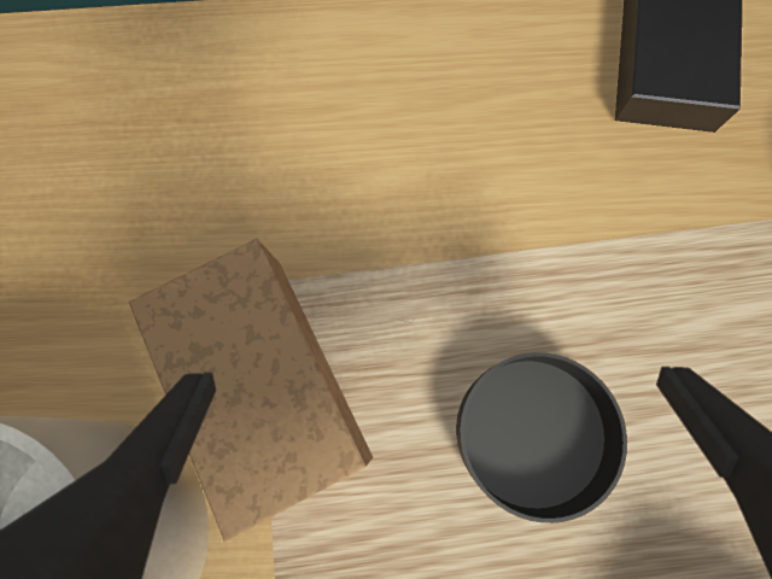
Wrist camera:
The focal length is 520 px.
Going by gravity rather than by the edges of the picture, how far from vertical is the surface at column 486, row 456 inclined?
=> 90 degrees.
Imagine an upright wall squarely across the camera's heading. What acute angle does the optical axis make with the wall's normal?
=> 77 degrees.
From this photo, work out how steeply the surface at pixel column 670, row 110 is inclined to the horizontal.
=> 90 degrees.
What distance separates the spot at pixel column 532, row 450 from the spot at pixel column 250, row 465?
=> 97 mm.
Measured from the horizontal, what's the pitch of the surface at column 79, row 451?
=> 89 degrees.
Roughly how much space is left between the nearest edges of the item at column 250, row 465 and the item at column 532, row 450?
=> 31 mm.
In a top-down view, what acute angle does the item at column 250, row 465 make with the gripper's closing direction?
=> 64 degrees.
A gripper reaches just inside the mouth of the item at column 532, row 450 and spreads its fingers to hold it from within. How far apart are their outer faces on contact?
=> 51 mm.
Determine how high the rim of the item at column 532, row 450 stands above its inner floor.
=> 17 mm.
